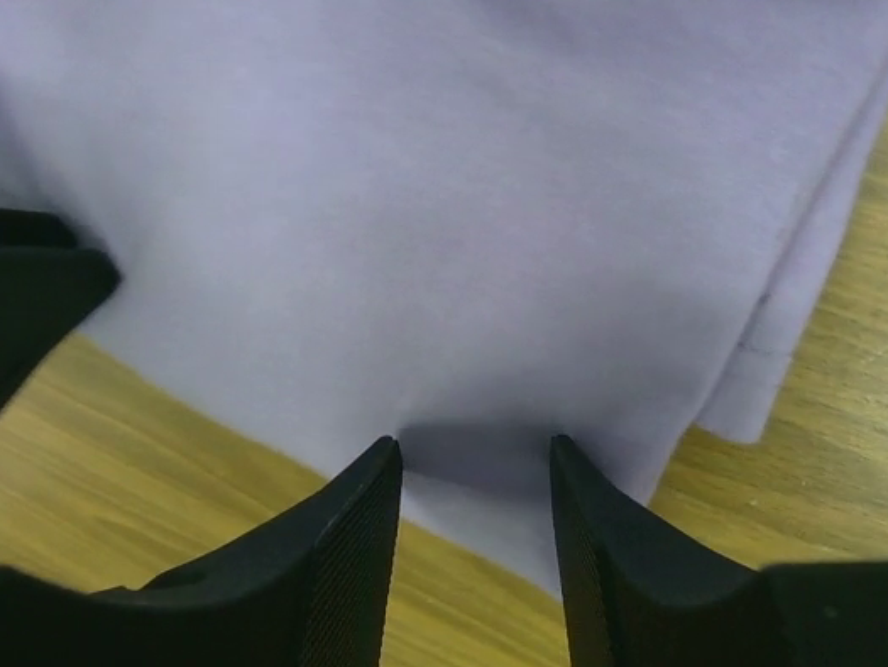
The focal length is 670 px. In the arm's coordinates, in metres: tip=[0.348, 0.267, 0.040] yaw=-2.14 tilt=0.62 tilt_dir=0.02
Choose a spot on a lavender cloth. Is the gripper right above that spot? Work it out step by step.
Lavender cloth: pixel (472, 207)
Where the gripper would land: (486, 437)
Error right in the image: about -0.002 m
Error up in the image: about 0.052 m
Image right, in the arm's axes = (cos(yaw), sin(yaw)) = (cos(-2.14), sin(-2.14)) = (-0.539, -0.842)
Image up, in the arm's axes = (-sin(yaw), cos(yaw)) = (0.842, -0.539)
Move = error right * image right + error up * image up = -0.002 * (-0.539, -0.842) + 0.052 * (0.842, -0.539) = (0.045, -0.026) m
New position = tip + move = (0.348, 0.267) + (0.045, -0.026) = (0.393, 0.241) m
Length of the move = sqrt(0.045^2 + (-0.026)^2) = 0.052 m
Lined up (within 0.02 m)? 0.052 >= 0.02, so no
